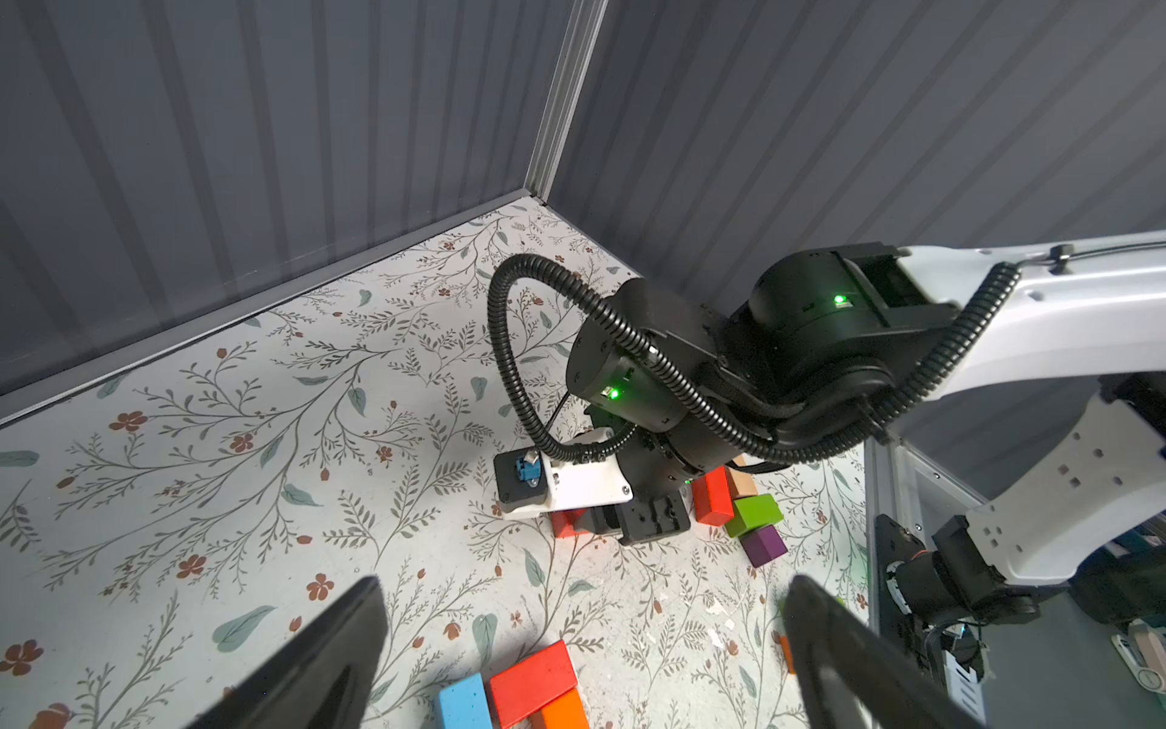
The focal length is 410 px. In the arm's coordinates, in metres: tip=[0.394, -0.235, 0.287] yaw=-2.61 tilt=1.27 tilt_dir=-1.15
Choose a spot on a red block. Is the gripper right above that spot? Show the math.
Red block: pixel (540, 679)
Going straight down, the gripper lands at: (449, 725)
Offset right in the image: about 0.054 m
Offset up in the image: about 0.023 m
Image right, in the arm's axes = (cos(yaw), sin(yaw)) = (cos(-2.61), sin(-2.61)) = (-0.862, -0.507)
Image up, in the arm's axes = (-sin(yaw), cos(yaw)) = (0.507, -0.862)
Move = offset right * image right + offset up * image up = 0.054 * (-0.862, -0.507) + 0.023 * (0.507, -0.862) = (-0.035, -0.047) m
New position = tip + move = (0.394, -0.235) + (-0.035, -0.047) = (0.359, -0.282) m
Distance to move = sqrt((-0.035)^2 + (-0.047)^2) = 0.059 m
Lined up (within 0.02 m)? 0.059 >= 0.02, so no
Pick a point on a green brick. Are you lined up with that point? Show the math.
Green brick: pixel (755, 509)
Going straight down, the gripper lands at: (449, 725)
Offset right in the image: about 0.288 m
Offset up in the image: about 0.180 m
Image right, in the arm's axes = (cos(yaw), sin(yaw)) = (cos(-2.61), sin(-2.61)) = (-0.862, -0.507)
Image up, in the arm's axes = (-sin(yaw), cos(yaw)) = (0.507, -0.862)
Move = offset right * image right + offset up * image up = 0.288 * (-0.862, -0.507) + 0.180 * (0.507, -0.862) = (-0.157, -0.301) m
New position = tip + move = (0.394, -0.235) + (-0.157, -0.301) = (0.237, -0.536) m
Distance to move = sqrt((-0.157)^2 + (-0.301)^2) = 0.339 m
Lined up (within 0.02 m)? 0.339 >= 0.02, so no
